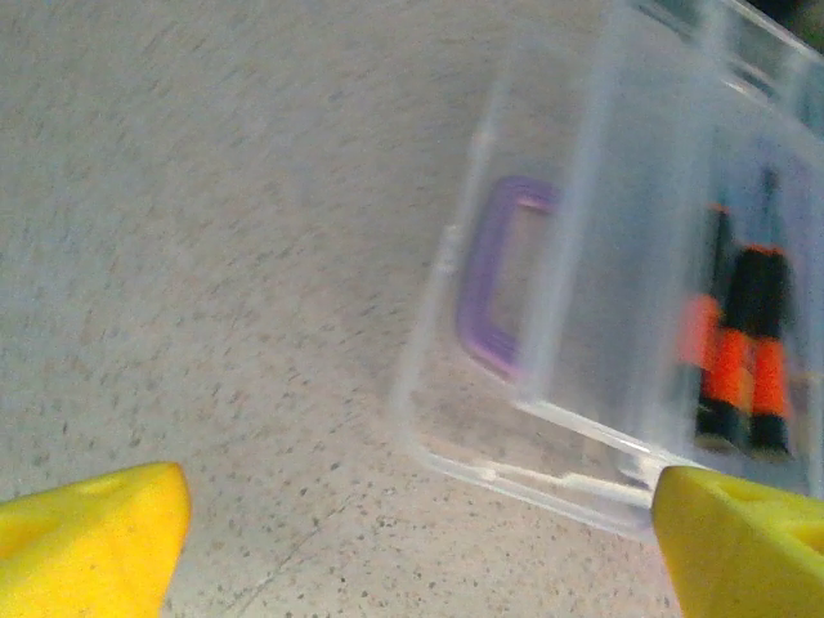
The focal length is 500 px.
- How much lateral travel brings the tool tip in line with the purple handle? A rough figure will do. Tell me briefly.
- Just about 4 centimeters right.
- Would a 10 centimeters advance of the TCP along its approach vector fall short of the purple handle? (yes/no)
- Yes
